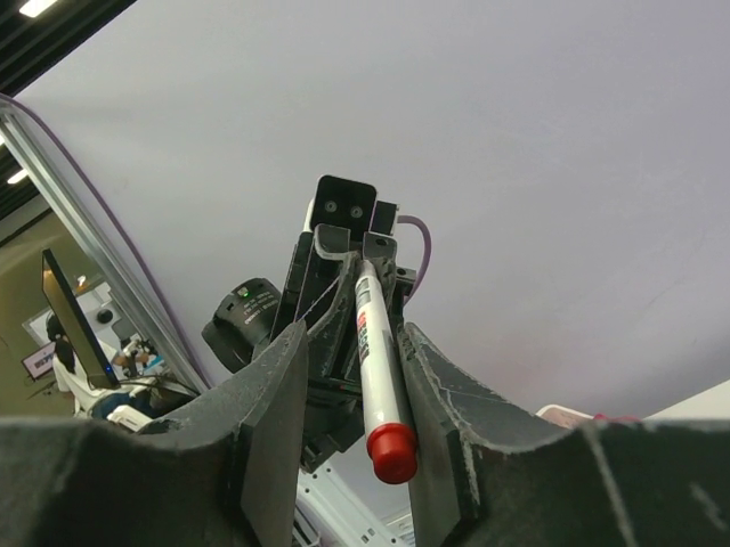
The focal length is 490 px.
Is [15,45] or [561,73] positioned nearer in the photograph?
[561,73]

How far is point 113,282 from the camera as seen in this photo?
30.73 inches

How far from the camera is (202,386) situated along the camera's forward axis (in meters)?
0.818

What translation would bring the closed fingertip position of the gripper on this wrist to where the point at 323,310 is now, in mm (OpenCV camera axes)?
(-17, 2, 104)

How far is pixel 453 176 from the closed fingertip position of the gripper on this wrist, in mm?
623

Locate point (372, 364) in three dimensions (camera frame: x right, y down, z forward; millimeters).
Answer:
(2, 24, 130)

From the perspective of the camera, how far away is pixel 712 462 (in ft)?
0.107

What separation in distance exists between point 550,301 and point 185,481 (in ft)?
2.604

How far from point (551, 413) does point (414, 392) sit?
29.06 inches

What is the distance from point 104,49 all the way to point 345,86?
359 mm

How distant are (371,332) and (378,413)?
0.041m

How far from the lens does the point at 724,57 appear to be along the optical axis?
2.221ft

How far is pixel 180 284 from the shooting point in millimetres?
800

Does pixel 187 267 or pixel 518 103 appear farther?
pixel 187 267

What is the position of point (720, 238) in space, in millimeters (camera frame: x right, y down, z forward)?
(532, -52, 741)

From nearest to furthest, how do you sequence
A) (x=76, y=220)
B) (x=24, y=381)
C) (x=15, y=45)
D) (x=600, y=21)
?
(x=600, y=21)
(x=76, y=220)
(x=15, y=45)
(x=24, y=381)

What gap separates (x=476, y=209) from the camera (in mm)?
746

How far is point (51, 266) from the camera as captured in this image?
69.2 cm

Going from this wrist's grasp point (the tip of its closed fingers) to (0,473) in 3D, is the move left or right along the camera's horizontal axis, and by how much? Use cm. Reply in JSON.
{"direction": "left", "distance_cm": 2.0}

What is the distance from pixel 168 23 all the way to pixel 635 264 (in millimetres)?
781

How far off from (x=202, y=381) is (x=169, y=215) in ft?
0.919

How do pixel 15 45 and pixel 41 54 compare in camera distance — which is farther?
pixel 41 54

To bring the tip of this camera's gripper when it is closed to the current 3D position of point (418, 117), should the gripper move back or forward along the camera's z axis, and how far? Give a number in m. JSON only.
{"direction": "forward", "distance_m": 0.566}

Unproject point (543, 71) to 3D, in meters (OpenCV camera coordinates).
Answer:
(0.250, -0.283, 0.692)

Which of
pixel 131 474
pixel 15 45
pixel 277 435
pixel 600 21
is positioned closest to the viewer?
pixel 131 474

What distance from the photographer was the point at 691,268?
75.5cm

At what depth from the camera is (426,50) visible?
692 millimetres
